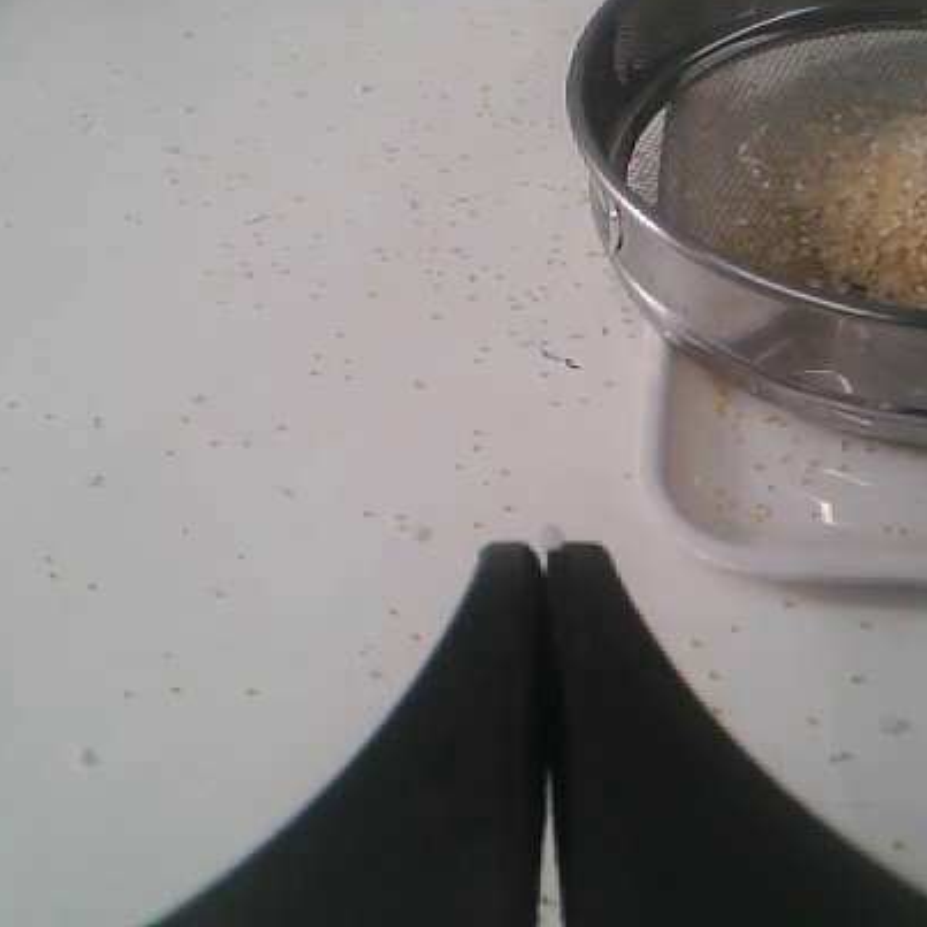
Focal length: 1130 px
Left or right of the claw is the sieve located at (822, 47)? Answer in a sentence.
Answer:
The answer is right.
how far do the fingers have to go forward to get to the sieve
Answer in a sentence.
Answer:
The sieve is 29.7 centimetres ahead.
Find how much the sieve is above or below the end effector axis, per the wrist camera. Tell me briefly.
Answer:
Target offset 2.4 centimetres up.
